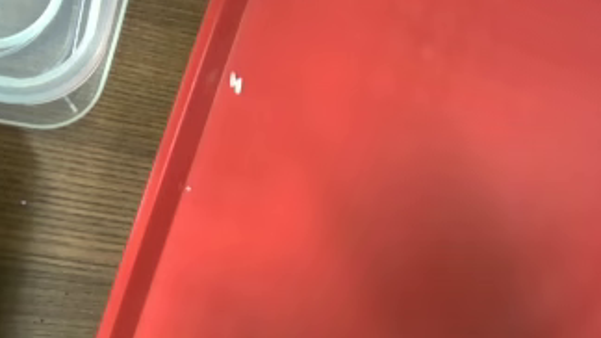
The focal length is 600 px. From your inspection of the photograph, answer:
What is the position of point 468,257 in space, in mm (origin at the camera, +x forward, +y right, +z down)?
(277, 76, 41)

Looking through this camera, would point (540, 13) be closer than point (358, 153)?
No

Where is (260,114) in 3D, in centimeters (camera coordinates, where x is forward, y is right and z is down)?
(24.5, -1.6, -2.2)

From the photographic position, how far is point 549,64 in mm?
284

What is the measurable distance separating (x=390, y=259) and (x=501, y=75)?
0.096 meters

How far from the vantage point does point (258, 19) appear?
0.242 meters

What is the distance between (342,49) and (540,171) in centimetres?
11.2

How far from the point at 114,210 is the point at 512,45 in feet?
0.614

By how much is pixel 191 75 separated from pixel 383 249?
0.362ft

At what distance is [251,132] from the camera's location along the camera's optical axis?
244mm

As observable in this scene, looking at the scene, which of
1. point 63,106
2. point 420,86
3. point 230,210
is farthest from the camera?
point 420,86

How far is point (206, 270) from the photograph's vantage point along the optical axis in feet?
0.792

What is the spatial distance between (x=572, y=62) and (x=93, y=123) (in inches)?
8.45

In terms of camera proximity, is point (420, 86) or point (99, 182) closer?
point (99, 182)

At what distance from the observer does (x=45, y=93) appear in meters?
0.218

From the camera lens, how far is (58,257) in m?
0.227

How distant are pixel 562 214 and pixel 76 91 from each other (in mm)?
225

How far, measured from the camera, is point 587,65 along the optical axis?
29.0cm

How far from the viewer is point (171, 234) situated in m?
0.237

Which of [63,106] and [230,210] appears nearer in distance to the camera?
[63,106]

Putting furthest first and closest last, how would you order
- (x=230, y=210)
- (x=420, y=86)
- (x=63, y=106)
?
(x=420, y=86)
(x=230, y=210)
(x=63, y=106)

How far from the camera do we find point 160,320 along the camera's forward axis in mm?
237

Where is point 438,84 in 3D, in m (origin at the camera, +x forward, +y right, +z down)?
(0.268, 0.059, -0.036)
